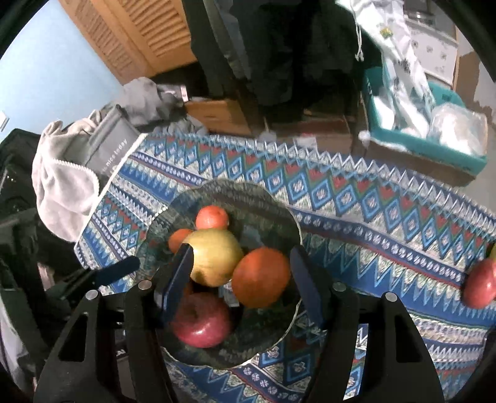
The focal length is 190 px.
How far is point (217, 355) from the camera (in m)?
0.184
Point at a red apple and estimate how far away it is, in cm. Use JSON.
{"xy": [200, 323], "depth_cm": 16.2}
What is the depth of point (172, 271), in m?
0.087
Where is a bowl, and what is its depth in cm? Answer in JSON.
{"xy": [259, 220], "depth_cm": 25.7}
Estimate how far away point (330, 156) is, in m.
0.246
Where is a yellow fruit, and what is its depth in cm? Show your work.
Pixel: (217, 252)
Edges: (209, 228), (221, 285)
Apparent span = √((221 - 209)² + (285 - 228)²) = 58 px
Physical span ≈ 6.9 cm
Distance from the camera = focal length · physical span / apparent span = 190 · 6.9 / 58 = 22.6 cm
